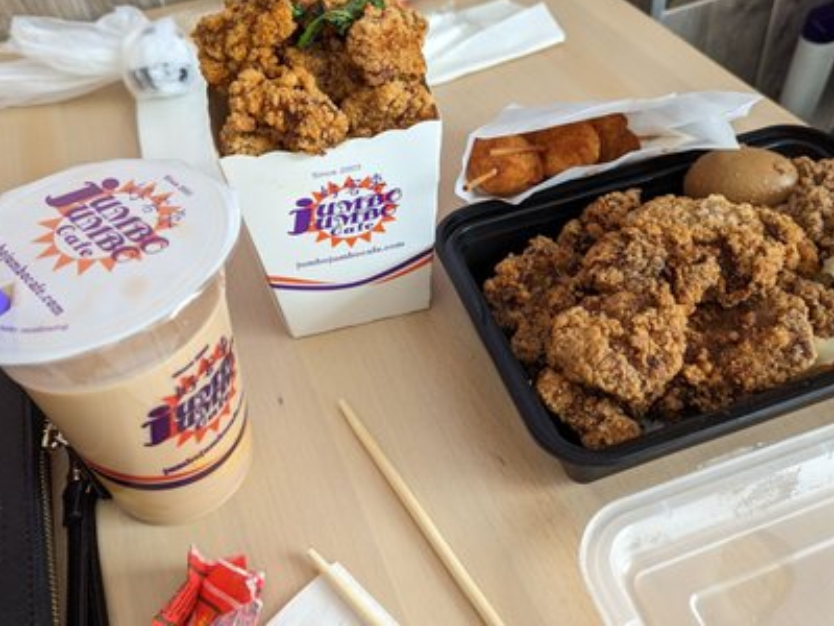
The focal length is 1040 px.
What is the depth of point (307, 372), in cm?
40.0
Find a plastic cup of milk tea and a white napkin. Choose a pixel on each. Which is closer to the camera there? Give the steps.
Plastic cup of milk tea: at (117, 326), depth ≈ 28.7 cm
White napkin: at (486, 36), depth ≈ 57.3 cm
Depths: 28.7 < 57.3
Answer: plastic cup of milk tea
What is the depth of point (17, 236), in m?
0.311
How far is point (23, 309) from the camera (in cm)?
29.2
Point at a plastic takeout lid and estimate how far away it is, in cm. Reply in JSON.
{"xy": [88, 259], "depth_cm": 30.3}
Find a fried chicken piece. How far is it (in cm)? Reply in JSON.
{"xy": [720, 247], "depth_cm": 38.5}
